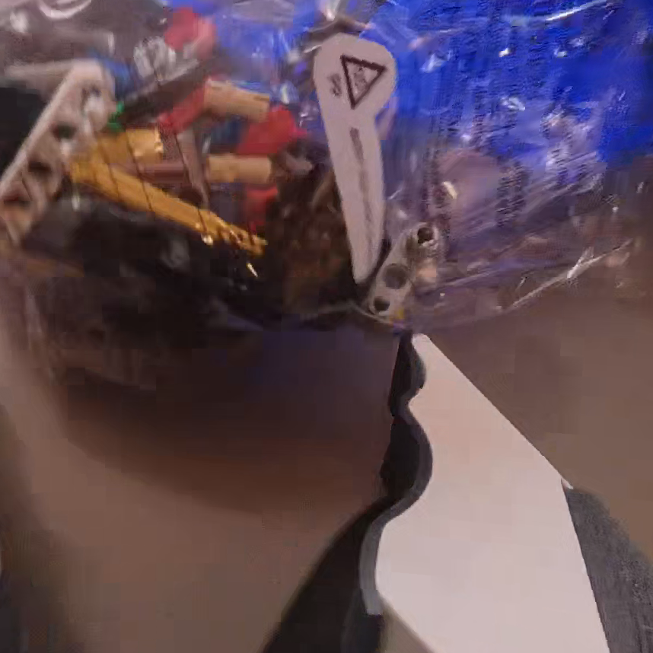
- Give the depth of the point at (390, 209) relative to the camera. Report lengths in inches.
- Maybe 4.5 in.
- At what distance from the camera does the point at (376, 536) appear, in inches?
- Looks like 3.2 in.
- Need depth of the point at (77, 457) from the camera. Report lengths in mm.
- Roughly 138 mm from the viewpoint.
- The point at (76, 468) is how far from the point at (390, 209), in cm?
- Roughly 9.2 cm.
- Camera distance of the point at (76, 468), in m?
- It's about 0.137 m away.
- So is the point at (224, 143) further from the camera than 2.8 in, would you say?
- Yep.
